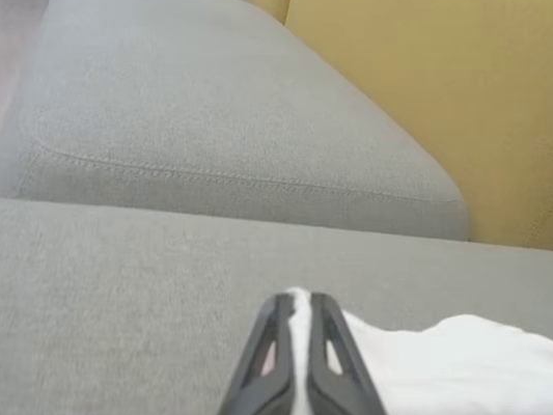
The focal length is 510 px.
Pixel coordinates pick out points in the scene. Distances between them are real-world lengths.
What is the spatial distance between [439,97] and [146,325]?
70.2 cm

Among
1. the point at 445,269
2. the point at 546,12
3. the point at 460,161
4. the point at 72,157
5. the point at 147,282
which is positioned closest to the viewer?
the point at 147,282

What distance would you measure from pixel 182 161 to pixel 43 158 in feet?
0.418

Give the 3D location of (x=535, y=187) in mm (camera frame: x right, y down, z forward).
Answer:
(333, -26, 642)

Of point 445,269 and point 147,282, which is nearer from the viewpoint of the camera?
point 147,282

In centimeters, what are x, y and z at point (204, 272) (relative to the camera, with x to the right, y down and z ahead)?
(-4.2, 3.8, 29.8)

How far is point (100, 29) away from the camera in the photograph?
0.783m

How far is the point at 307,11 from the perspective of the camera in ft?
4.508

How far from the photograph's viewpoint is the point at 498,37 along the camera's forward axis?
0.725 m

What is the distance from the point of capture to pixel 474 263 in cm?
39.9

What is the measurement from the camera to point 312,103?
713 mm

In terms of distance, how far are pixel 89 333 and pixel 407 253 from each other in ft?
0.793

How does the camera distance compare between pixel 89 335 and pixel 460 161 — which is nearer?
pixel 89 335

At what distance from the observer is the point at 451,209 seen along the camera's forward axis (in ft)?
2.142

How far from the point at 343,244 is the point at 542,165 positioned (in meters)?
0.396

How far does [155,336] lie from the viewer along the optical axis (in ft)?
0.783

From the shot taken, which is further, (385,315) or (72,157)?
(72,157)

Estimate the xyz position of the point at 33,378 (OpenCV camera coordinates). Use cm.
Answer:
(-9.9, 6.9, 20.3)

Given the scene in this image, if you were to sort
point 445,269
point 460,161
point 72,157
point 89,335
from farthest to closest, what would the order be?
point 460,161
point 72,157
point 445,269
point 89,335

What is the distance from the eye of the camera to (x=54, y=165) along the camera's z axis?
48.4cm

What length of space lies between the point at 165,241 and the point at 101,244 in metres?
0.039

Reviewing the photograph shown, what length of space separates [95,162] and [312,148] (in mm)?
240

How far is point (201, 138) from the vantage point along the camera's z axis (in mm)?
551
